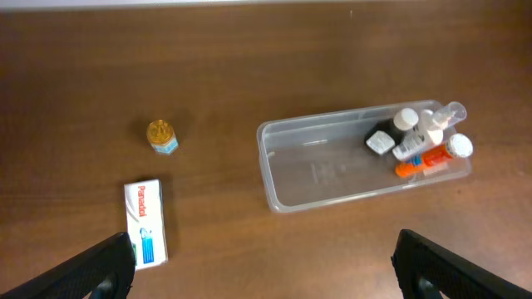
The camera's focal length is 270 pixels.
Is the container at pixel [322, 169] beyond where the jaws end up after a 20 cm advance along their pointing direction? Yes or no?
Yes.
Please find the distance between the dark bottle and the gripper's fingertips.
41 cm.
teleop check: sideways distance from claw to the gold lid?
17 cm to the left.
how far ahead along the gripper direction is the gold lid
32 cm.
Exercise: find the lateral displacement from the fingertips to the container at pixel [322, 169].
10 cm to the right.
